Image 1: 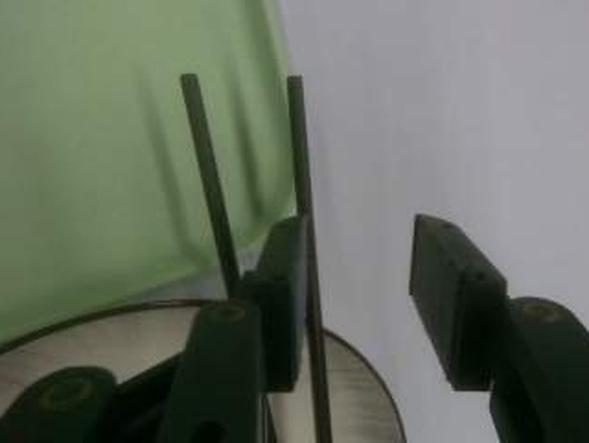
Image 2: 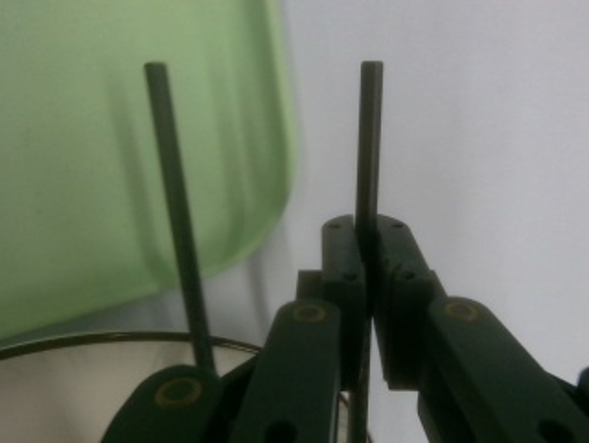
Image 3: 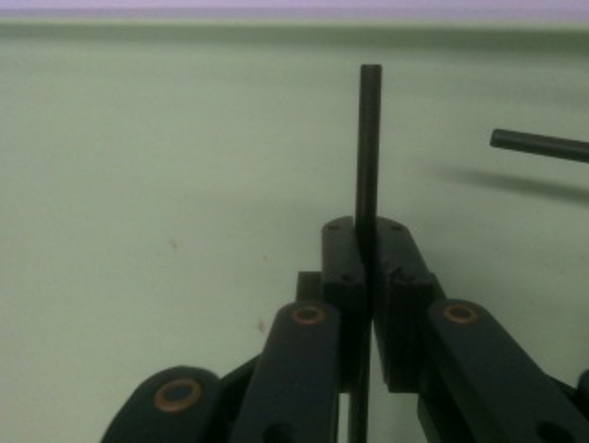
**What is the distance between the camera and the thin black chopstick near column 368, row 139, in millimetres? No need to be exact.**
Somewhere near 100 millimetres.

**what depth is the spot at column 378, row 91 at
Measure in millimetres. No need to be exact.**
105 millimetres or so.

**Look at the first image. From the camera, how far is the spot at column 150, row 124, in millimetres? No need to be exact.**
Estimated at 125 millimetres.

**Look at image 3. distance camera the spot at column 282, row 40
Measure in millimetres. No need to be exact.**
The depth is 134 millimetres.

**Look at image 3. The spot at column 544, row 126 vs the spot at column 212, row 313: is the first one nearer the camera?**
Yes

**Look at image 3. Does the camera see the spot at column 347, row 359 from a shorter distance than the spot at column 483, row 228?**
Yes

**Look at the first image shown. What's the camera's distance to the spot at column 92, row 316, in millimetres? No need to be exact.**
It's about 121 millimetres away.

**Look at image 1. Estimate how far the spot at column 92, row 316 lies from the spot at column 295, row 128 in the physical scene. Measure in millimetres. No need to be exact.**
approx 85 millimetres

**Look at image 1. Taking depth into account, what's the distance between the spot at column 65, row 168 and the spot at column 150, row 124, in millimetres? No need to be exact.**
It's about 27 millimetres.

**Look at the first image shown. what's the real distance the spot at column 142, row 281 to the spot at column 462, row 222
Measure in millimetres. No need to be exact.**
It comes to 138 millimetres.

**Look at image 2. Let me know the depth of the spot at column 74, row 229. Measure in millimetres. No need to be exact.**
It's 107 millimetres away.

